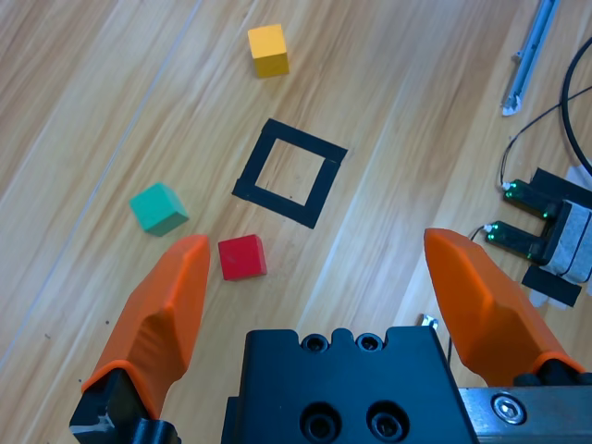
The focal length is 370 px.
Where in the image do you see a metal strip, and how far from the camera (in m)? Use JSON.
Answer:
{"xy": [529, 57], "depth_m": 0.422}

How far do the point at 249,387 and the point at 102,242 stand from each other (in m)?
0.411

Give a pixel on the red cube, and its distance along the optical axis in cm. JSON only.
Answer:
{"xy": [241, 255], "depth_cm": 36.8}

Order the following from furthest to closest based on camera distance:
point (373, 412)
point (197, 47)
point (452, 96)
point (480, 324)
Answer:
point (197, 47) → point (452, 96) → point (480, 324) → point (373, 412)

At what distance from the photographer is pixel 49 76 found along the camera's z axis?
0.464 meters

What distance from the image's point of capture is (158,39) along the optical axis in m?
0.464

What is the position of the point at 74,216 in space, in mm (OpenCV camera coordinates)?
(-262, -9, 428)

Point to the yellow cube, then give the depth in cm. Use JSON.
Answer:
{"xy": [268, 50], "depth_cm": 40.6}

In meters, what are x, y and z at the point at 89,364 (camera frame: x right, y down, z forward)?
(-0.226, 0.154, 0.396)

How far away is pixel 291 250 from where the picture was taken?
406 millimetres

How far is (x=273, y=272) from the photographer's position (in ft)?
1.321

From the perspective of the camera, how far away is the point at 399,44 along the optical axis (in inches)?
17.46

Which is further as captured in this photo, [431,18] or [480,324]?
[431,18]

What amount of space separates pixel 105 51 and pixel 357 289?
0.435m

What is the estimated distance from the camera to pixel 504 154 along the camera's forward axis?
1.349 feet

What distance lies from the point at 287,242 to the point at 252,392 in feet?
1.112

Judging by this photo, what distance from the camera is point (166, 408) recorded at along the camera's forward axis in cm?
38.4

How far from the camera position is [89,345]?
1.313 feet

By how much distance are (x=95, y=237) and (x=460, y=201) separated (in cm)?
41.9

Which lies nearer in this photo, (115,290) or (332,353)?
(332,353)

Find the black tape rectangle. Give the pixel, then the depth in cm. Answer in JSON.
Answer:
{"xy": [289, 170], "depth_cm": 42.3}

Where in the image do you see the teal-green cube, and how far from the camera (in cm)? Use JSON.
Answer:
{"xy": [159, 206], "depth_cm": 38.1}
